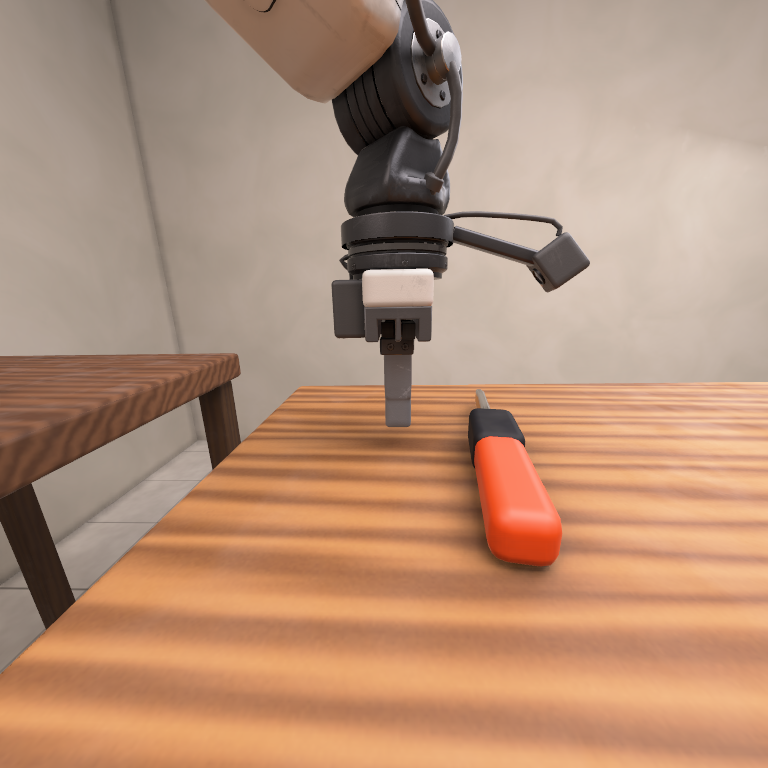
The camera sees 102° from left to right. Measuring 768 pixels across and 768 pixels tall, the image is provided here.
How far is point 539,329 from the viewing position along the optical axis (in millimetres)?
1739

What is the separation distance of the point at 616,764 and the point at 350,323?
19.3 cm

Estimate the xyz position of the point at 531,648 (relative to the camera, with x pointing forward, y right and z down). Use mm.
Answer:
(98, 47, 84)

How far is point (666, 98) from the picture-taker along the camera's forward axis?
1.436 meters

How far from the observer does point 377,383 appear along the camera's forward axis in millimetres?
1854

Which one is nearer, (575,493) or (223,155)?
(575,493)

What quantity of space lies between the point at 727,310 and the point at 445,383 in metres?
1.560

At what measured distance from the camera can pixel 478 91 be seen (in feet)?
4.760

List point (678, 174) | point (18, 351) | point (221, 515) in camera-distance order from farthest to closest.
point (678, 174)
point (18, 351)
point (221, 515)

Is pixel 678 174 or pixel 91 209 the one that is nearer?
pixel 91 209

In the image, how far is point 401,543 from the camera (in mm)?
140

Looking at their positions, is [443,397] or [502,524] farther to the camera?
[443,397]

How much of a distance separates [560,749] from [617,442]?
0.681 ft

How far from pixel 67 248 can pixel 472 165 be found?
5.889ft

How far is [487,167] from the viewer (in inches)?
60.36

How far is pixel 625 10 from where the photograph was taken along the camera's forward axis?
1356 mm

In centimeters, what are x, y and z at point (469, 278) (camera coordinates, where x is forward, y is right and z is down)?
(167.7, 46.4, -57.2)

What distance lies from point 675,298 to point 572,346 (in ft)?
1.866

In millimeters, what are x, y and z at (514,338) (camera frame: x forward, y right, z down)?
(1757, 741, -258)

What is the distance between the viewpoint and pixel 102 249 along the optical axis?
4.450ft

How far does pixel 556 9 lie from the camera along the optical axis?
1362mm

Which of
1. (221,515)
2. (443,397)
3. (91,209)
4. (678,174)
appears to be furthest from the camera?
(678,174)

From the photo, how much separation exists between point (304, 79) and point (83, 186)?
1.764 meters
